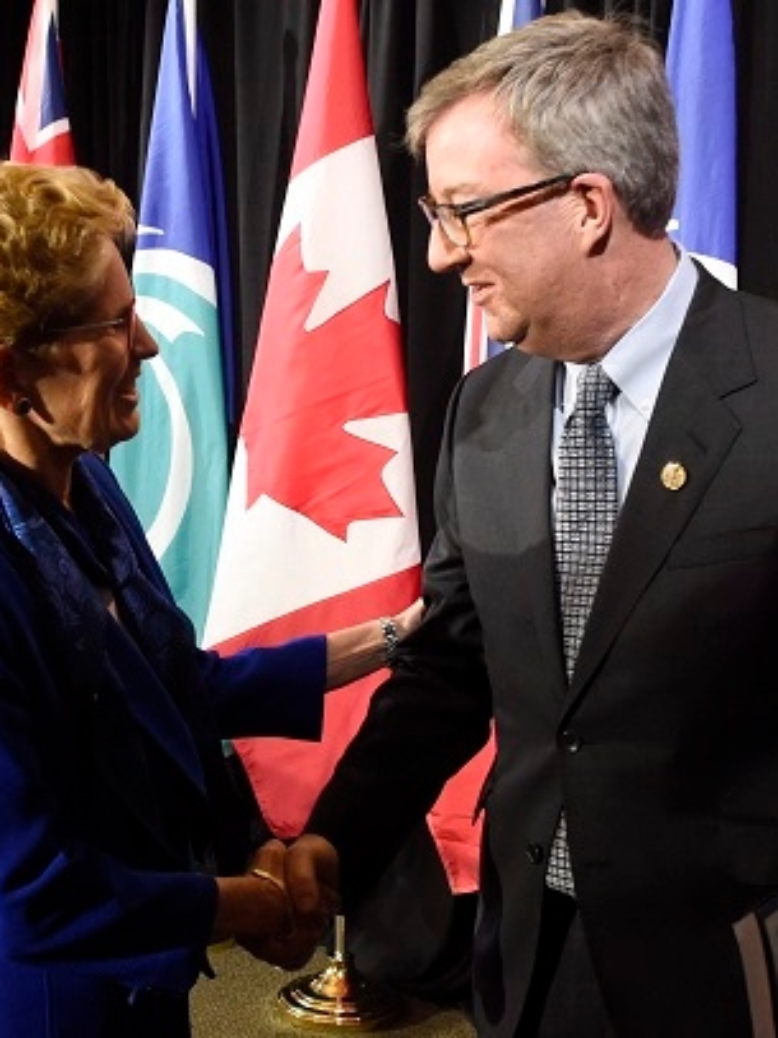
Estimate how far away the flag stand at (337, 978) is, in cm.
360.0
